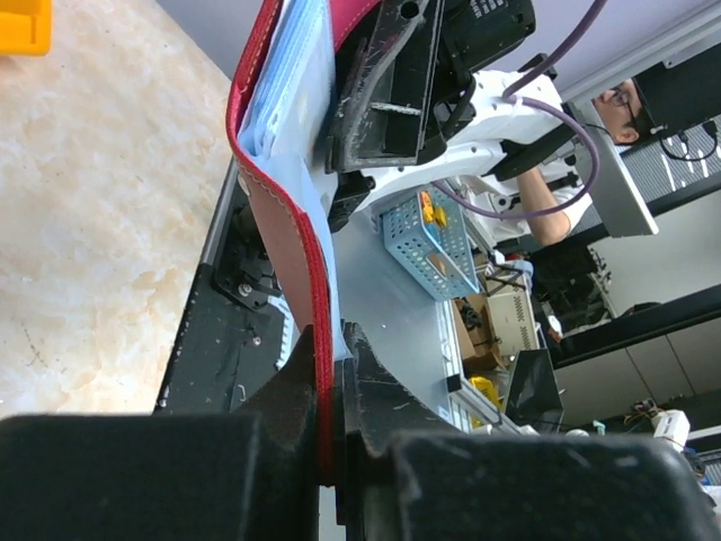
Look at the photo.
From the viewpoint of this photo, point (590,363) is 4.15 m away.
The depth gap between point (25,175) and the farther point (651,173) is 3.89 m.
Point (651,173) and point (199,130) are 4.58 m apart.
